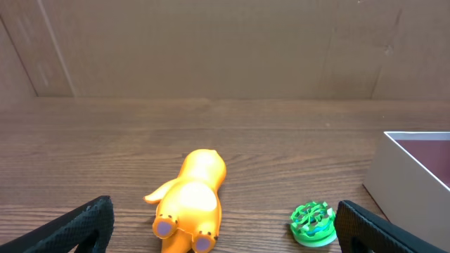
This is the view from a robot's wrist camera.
(1) If I want to set a napkin beside the green disc toy @ <313, 216> on the side away from the orange plush toy @ <186, 224>, which side of the green disc toy @ <313, 216> is that in the image, right or left?
Solution: Right.
(2) A vertical line sweeps across the photo from right to left. Which does it reach last, the green disc toy @ <313, 216> or the orange plush toy @ <186, 224>?
Solution: The orange plush toy.
